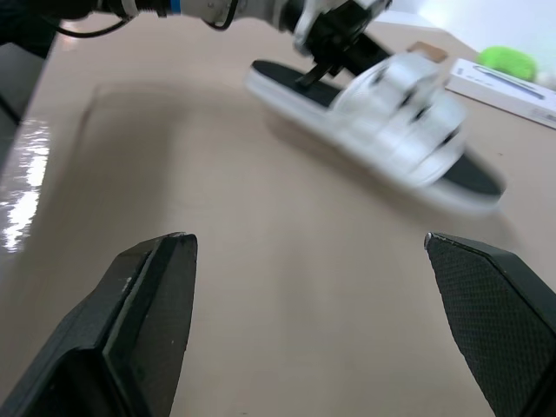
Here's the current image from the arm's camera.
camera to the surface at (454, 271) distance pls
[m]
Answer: approx. 0.089 m
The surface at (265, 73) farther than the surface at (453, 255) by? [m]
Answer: approx. 0.229 m
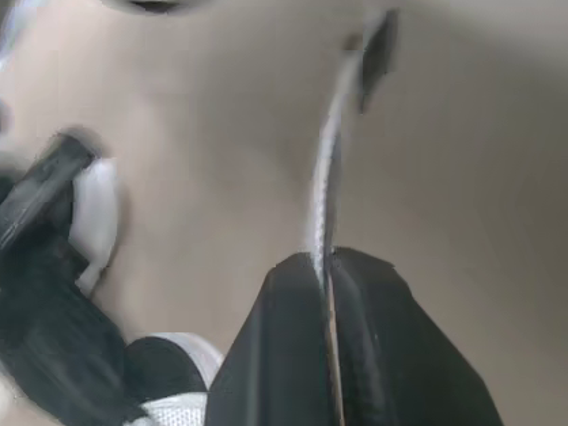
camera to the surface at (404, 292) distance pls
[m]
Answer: approx. 0.076 m
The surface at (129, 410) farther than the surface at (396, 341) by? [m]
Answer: approx. 0.099 m
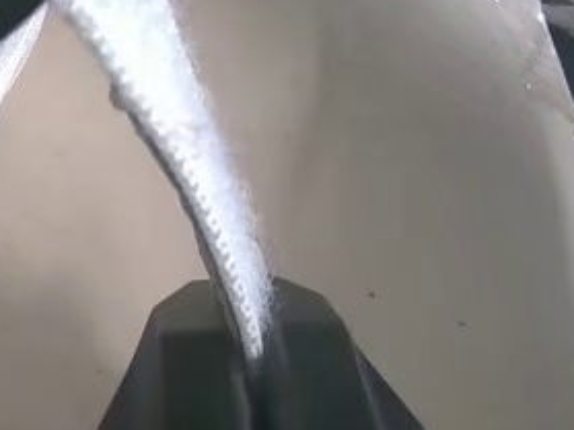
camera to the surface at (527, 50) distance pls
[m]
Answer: approx. 0.306 m
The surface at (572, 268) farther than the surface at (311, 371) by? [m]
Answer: approx. 0.146 m
